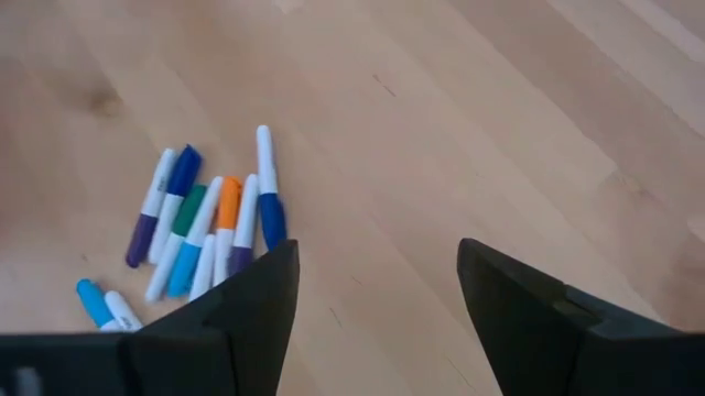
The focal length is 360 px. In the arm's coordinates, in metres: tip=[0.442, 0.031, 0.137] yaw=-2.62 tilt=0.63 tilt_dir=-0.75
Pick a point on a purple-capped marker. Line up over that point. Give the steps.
Purple-capped marker: at (143, 232)
Spot straight below the gripper: (410, 272)
Offset right in the picture ≈ -0.183 m
Offset up in the picture ≈ 0.027 m
Picture right, in the arm's axes = (cos(yaw), sin(yaw)) = (cos(-2.62), sin(-2.62)) = (-0.867, -0.498)
Picture up, in the arm's axes = (-sin(yaw), cos(yaw)) = (0.498, -0.867)
Move = offset right * picture right + offset up * picture up = -0.183 * (-0.867, -0.498) + 0.027 * (0.498, -0.867) = (0.172, 0.068) m
Goal = tip + move = (0.442, 0.031) + (0.172, 0.068) = (0.614, 0.099) m
Distance to move = sqrt(0.172^2 + 0.068^2) = 0.185 m
Already lined up (within 0.02 m)? 0.185 >= 0.02, so no
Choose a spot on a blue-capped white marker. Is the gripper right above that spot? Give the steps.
Blue-capped white marker: at (270, 204)
Spot straight below the gripper: (410, 272)
Offset right in the picture ≈ -0.091 m
Offset up in the picture ≈ 0.045 m
Picture right, in the arm's axes = (cos(yaw), sin(yaw)) = (cos(-2.62), sin(-2.62)) = (-0.867, -0.498)
Picture up, in the arm's axes = (-sin(yaw), cos(yaw)) = (0.498, -0.867)
Move = offset right * picture right + offset up * picture up = -0.091 * (-0.867, -0.498) + 0.045 * (0.498, -0.867) = (0.101, 0.006) m
Goal = tip + move = (0.442, 0.031) + (0.101, 0.006) = (0.543, 0.037) m
Distance to move = sqrt(0.101^2 + 0.006^2) = 0.101 m
Lined up (within 0.02 m)? 0.101 >= 0.02, so no
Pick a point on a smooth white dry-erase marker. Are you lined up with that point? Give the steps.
Smooth white dry-erase marker: at (187, 259)
Spot straight below the gripper: (410, 272)
Offset right in the picture ≈ -0.148 m
Offset up in the picture ≈ 0.008 m
Picture right, in the arm's axes = (cos(yaw), sin(yaw)) = (cos(-2.62), sin(-2.62)) = (-0.867, -0.498)
Picture up, in the arm's axes = (-sin(yaw), cos(yaw)) = (0.498, -0.867)
Move = offset right * picture right + offset up * picture up = -0.148 * (-0.867, -0.498) + 0.008 * (0.498, -0.867) = (0.132, 0.067) m
Goal = tip + move = (0.442, 0.031) + (0.132, 0.067) = (0.574, 0.098) m
Distance to move = sqrt(0.132^2 + 0.067^2) = 0.148 m
Lined up (within 0.02 m)? 0.148 >= 0.02, so no
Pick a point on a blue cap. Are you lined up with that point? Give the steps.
Blue cap: at (187, 166)
Spot straight below the gripper: (410, 272)
Offset right in the picture ≈ -0.155 m
Offset up in the picture ≈ 0.074 m
Picture right, in the arm's axes = (cos(yaw), sin(yaw)) = (cos(-2.62), sin(-2.62)) = (-0.867, -0.498)
Picture up, in the arm's axes = (-sin(yaw), cos(yaw)) = (0.498, -0.867)
Move = offset right * picture right + offset up * picture up = -0.155 * (-0.867, -0.498) + 0.074 * (0.498, -0.867) = (0.171, 0.013) m
Goal = tip + move = (0.442, 0.031) + (0.171, 0.013) = (0.613, 0.044) m
Distance to move = sqrt(0.171^2 + 0.013^2) = 0.171 m
Lined up (within 0.02 m)? 0.171 >= 0.02, so no
